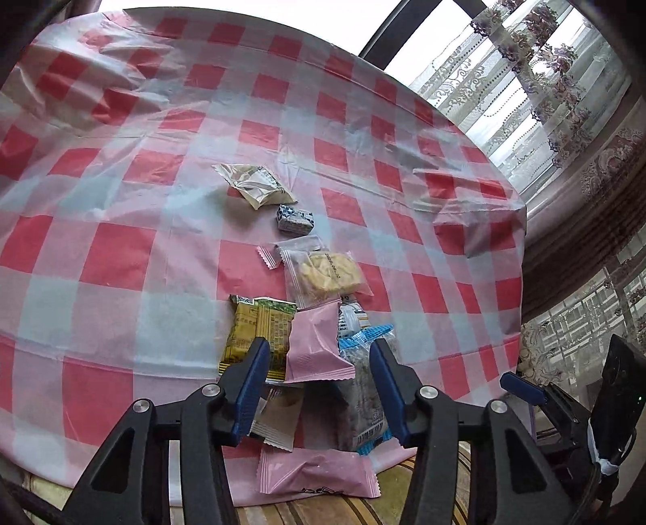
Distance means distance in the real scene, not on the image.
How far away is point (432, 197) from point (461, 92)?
1.515ft

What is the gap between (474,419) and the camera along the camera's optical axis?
0.202ft

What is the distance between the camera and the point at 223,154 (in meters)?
0.248

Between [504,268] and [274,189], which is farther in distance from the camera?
[504,268]

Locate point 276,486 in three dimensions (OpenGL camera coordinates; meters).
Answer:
(-0.024, -0.116, -0.103)

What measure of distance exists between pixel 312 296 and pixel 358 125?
355mm

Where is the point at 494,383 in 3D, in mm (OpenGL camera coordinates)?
(265, -156, -282)

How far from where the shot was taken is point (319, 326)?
147 millimetres

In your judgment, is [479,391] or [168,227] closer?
[168,227]

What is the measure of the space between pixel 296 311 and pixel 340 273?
0.055 meters

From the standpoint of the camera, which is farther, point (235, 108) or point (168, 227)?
point (235, 108)

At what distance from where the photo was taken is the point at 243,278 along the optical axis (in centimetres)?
18.7

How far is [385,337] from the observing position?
18.7cm

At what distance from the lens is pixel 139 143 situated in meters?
0.196

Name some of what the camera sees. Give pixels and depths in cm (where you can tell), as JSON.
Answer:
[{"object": "clear biscuit bag", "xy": [327, 273]}, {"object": "pink wrapper", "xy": [317, 347], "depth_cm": 12.9}, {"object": "small blue-patterned candy", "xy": [295, 218], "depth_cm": 22.6}, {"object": "green-yellow packet", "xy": [253, 332]}, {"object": "red-checked tablecloth", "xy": [121, 250], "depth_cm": 14.5}]

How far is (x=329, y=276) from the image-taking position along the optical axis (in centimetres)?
20.3

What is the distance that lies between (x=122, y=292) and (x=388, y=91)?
0.558m

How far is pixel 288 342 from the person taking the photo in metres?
0.150
